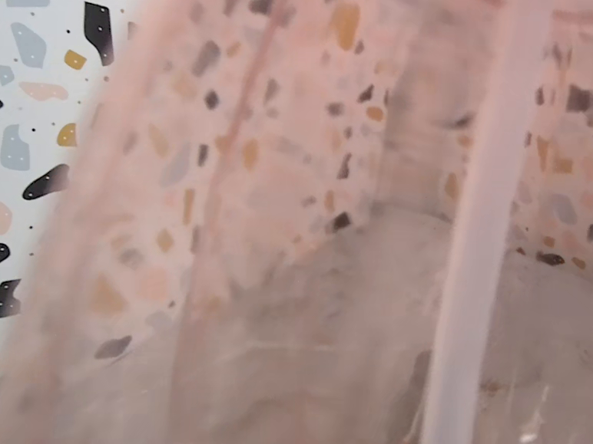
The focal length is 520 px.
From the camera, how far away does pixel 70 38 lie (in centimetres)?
59.0

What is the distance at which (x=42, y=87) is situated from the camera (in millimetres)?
585

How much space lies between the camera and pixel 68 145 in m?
0.61

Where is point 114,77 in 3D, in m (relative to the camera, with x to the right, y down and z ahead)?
(-0.145, -0.114, 0.482)

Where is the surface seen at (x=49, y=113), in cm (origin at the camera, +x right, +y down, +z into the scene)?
(-24.0, -10.2, 59.4)

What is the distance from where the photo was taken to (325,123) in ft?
1.72

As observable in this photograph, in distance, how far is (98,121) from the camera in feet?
1.58

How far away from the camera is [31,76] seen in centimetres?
57.6

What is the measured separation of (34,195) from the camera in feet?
1.99

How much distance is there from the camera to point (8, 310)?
62.1 cm

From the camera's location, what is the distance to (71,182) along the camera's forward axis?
0.49 m
